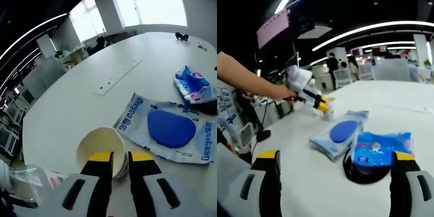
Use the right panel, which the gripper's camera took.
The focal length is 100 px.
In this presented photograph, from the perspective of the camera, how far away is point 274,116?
165.5 cm

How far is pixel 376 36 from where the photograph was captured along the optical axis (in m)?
3.658

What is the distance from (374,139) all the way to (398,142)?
0.057 metres

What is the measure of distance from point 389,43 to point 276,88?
6.216 metres

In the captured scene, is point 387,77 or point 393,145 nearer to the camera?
point 393,145

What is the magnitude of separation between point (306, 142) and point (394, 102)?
0.425 metres

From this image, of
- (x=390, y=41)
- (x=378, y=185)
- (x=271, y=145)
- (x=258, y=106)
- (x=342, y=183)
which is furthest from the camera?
(x=390, y=41)

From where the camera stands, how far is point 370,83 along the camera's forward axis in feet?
2.707

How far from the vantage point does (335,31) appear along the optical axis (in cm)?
336.7

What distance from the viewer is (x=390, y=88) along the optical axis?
0.577 metres

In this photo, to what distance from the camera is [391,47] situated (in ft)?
12.338

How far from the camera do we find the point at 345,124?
0.322 m

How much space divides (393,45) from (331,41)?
368.6 centimetres

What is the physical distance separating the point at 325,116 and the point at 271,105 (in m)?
1.557

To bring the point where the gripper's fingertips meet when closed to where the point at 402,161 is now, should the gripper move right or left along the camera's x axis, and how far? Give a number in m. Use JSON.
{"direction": "right", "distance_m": 0.049}

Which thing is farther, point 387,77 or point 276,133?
point 387,77

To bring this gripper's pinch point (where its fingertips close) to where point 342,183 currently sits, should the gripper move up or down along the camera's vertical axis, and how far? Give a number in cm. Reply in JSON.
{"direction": "down", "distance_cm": 9.6}

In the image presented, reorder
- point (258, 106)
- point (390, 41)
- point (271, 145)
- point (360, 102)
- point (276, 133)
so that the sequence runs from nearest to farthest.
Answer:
1. point (271, 145)
2. point (276, 133)
3. point (360, 102)
4. point (258, 106)
5. point (390, 41)

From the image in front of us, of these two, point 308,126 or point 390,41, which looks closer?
point 308,126

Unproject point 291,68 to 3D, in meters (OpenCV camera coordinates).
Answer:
(-0.106, -0.123, 0.267)

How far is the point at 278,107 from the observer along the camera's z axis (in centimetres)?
150.8

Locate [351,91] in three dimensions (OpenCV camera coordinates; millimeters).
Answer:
(206, -138, 726)

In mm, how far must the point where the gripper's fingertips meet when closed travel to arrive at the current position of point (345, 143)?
133

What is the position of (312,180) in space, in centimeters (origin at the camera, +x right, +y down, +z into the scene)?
(-3.5, 16.3, 17.1)

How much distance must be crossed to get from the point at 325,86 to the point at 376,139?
4826 mm

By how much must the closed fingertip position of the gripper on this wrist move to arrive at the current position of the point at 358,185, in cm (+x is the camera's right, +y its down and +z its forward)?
(3.6, 9.3, 0.9)

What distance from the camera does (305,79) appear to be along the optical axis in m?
0.288
